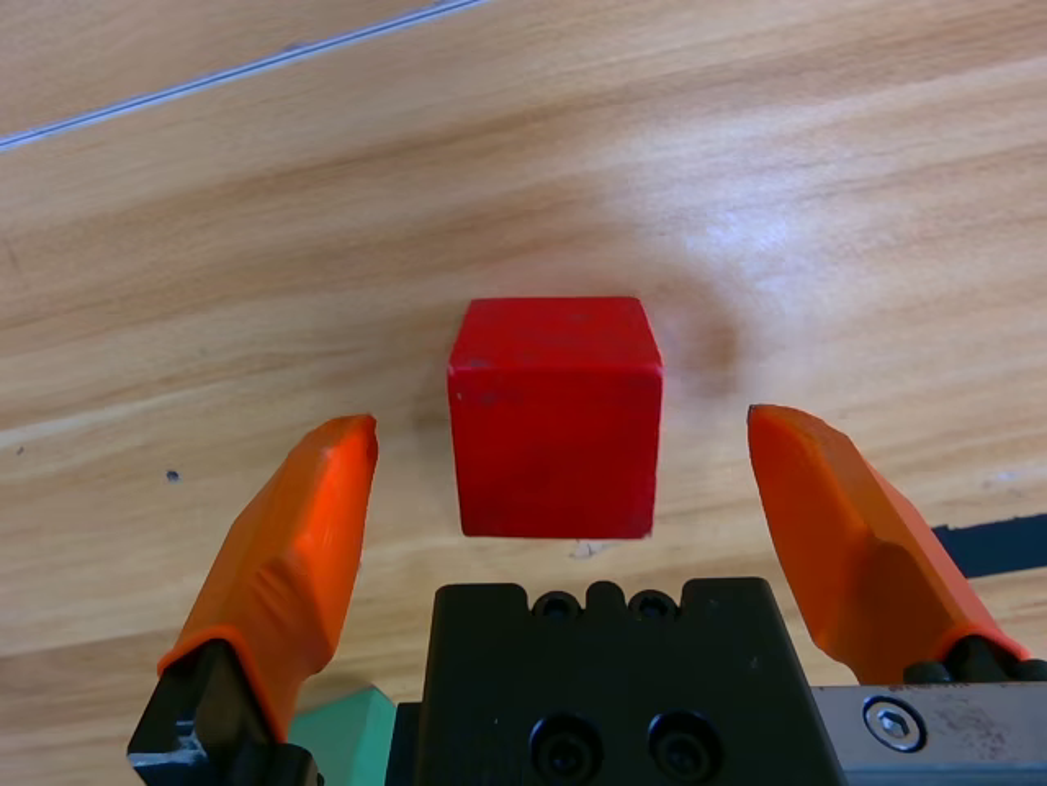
grip width for the red cube (inches) = 1.5
the red cube distance to camera (inches) = 4.8
